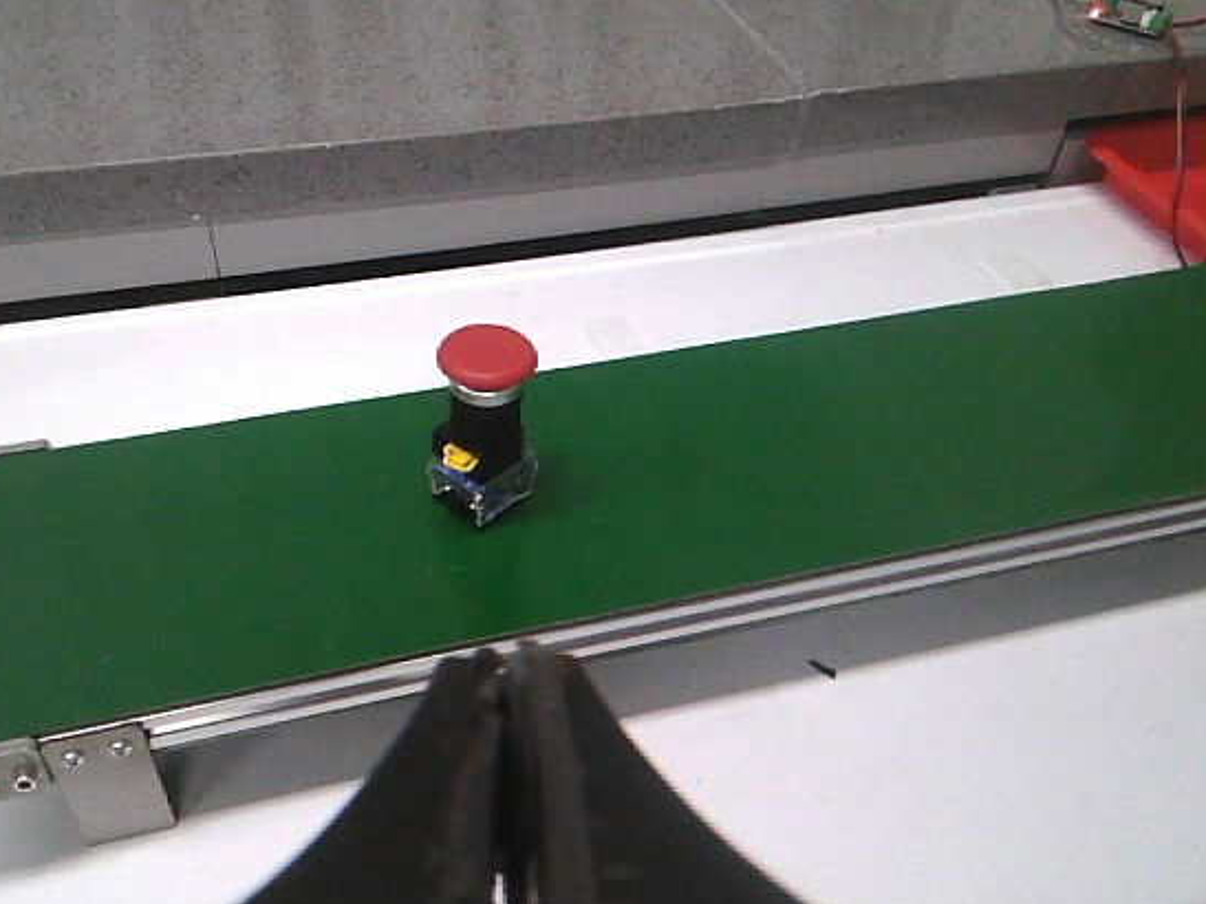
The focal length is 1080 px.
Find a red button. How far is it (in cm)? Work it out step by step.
Position in the image: (481, 356)
Edges: (437, 358), (536, 358)
Apparent span = 536 - 437 = 99 px
True span ≈ 3.7 cm
Depth = focal length * true span / apparent span = 1080 * 3.7 / 99 = 40.4 cm
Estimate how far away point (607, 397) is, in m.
0.50
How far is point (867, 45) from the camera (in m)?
0.72
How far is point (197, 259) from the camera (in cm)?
65.7
